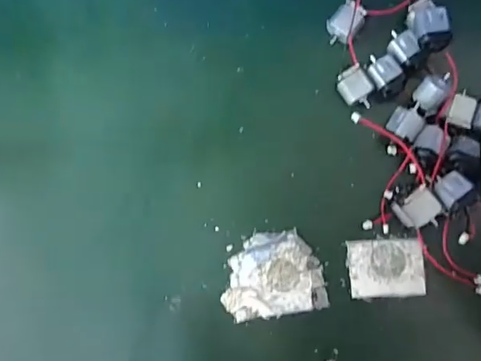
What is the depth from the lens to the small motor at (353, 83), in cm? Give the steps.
Edges: (355, 65), (355, 105)
True span parallel to the image plane ≈ 2.6 cm
Span in the image = 105 − 65 = 40 px
Focal length ≈ 480 px
Distance = focal length × true span / span in the image = 480 × 2.6 / 40 = 31.2 cm
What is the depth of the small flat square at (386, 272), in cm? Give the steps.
Edges: (347, 269), (425, 269)
True span parallel to the image plane ≈ 4.9 cm
Span in the image = 425 − 347 = 78 px
Distance = focal length × true span / span in the image = 480 × 4.9 / 78 = 30.2 cm
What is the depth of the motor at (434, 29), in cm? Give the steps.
Edges: (432, 5), (432, 52)
True span parallel to the image plane ≈ 2.8 cm
Span in the image = 52 − 5 = 47 px
Distance = focal length × true span / span in the image = 480 × 2.8 / 47 = 28.6 cm
